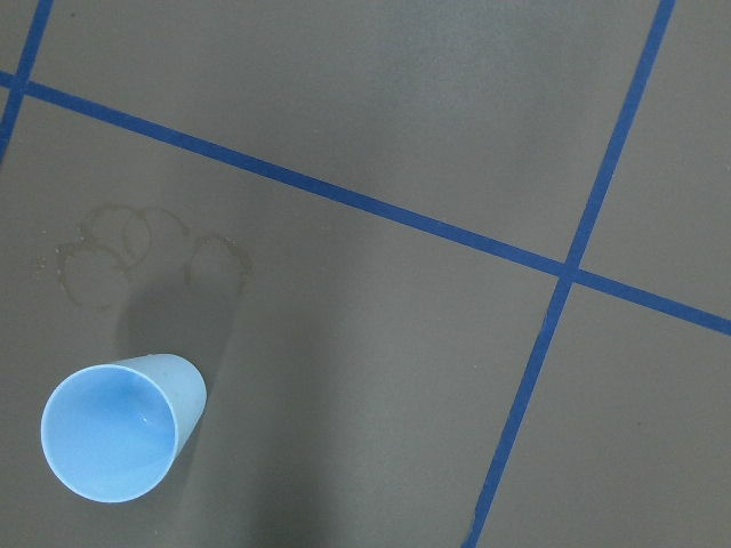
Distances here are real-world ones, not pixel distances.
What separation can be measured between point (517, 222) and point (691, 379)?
0.542 ft

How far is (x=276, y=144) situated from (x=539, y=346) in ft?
0.755

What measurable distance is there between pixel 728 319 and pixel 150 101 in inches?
16.85

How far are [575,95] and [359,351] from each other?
0.230 meters

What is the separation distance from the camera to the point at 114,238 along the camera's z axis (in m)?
0.368

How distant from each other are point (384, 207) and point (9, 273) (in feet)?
0.880

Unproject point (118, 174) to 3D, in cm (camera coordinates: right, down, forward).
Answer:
(-17.2, -6.8, 36.6)

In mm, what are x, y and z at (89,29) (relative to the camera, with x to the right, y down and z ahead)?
(-190, -167, 361)

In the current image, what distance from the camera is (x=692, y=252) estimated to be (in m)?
0.363

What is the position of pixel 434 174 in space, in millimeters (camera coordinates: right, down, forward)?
(47, -68, 363)

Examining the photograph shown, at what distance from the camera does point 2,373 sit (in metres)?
0.375

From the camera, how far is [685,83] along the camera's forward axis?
0.357m

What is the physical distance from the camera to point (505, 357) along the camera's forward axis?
369 millimetres

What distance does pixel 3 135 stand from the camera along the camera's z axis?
0.365 m

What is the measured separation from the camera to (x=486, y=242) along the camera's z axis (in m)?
0.365

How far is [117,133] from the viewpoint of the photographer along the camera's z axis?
1.195 feet

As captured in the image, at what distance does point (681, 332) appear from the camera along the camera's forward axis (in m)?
0.366

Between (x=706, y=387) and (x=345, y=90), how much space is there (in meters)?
0.326
